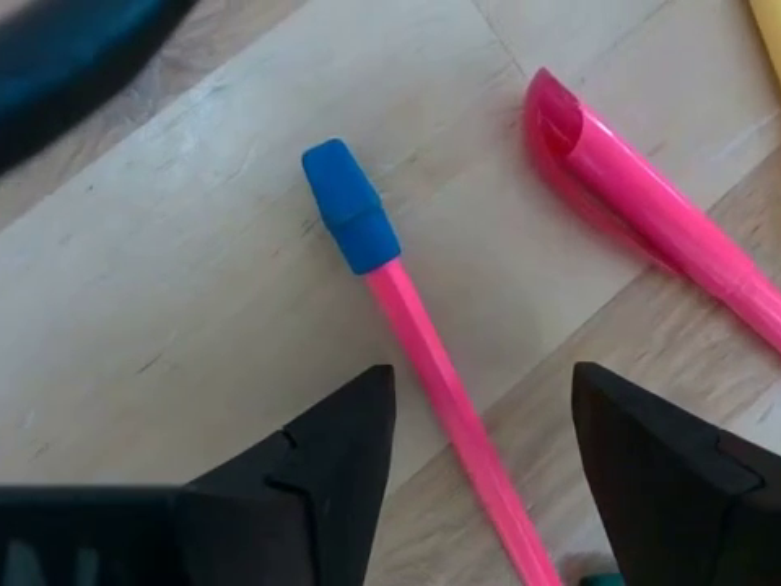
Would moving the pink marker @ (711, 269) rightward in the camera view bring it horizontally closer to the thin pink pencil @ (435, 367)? No
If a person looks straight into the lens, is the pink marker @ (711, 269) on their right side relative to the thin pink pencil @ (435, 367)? No
